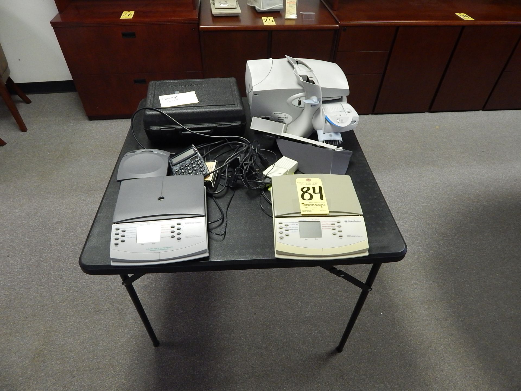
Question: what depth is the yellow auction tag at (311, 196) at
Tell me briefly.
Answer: 3.9 ft from the camera.

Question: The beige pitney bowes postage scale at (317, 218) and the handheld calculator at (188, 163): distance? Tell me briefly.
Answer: Approximately 1.6 ft.

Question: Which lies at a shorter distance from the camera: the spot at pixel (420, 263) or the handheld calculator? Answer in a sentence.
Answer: That's the handheld calculator.

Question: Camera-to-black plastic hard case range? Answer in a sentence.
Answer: The camera is 4.7 ft from the black plastic hard case.

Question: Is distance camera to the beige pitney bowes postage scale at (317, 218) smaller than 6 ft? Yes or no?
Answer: Yes.

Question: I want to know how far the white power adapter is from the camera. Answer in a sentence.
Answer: I'd estimate 4.4 ft.

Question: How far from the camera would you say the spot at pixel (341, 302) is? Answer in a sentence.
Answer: That's 6.0 ft.

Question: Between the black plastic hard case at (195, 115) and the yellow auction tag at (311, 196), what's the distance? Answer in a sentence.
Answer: I get 1.7 ft.

